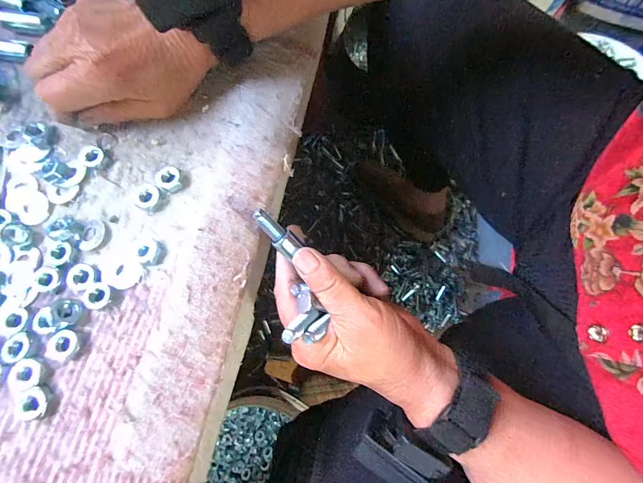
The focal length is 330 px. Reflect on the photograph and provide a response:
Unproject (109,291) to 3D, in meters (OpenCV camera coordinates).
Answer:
(-0.131, 0.031, 0.206)

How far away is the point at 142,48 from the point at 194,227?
0.371 ft

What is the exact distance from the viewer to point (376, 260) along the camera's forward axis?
597mm

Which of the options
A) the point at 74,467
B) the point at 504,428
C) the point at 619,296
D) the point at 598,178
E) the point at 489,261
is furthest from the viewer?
the point at 489,261

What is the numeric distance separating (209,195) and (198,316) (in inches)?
3.11

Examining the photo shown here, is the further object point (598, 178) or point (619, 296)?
point (598, 178)

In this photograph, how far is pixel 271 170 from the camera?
0.770 ft

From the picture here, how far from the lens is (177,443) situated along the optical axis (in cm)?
18.1

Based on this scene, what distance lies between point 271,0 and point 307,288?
0.595 ft

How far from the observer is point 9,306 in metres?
0.203

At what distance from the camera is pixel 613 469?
20.6cm

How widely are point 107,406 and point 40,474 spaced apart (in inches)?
1.78

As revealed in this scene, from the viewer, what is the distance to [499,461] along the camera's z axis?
194mm

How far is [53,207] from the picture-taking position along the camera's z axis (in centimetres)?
22.6

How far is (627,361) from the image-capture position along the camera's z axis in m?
0.213

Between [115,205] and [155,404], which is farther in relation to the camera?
[115,205]

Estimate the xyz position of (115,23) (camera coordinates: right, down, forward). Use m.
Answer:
(-0.125, -0.132, 0.202)

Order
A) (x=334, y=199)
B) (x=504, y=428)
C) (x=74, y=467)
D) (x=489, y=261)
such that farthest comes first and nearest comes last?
(x=334, y=199) → (x=489, y=261) → (x=504, y=428) → (x=74, y=467)

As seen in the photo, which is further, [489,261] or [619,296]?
[489,261]

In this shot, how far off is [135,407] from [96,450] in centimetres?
2.8

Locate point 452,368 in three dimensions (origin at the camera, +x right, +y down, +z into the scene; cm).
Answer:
(8.3, 8.0, 21.0)

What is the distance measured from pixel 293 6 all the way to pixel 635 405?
32.8cm

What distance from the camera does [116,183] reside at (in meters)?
0.232
